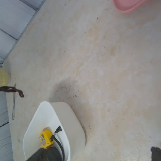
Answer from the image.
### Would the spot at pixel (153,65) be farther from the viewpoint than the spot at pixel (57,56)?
no

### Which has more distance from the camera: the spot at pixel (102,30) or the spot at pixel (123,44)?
the spot at pixel (102,30)

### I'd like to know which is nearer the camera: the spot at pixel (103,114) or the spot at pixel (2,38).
the spot at pixel (103,114)

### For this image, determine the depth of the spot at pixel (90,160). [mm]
about 294 mm

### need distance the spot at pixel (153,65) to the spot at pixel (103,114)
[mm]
about 145 mm

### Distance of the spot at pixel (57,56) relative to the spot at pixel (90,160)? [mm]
about 298 mm

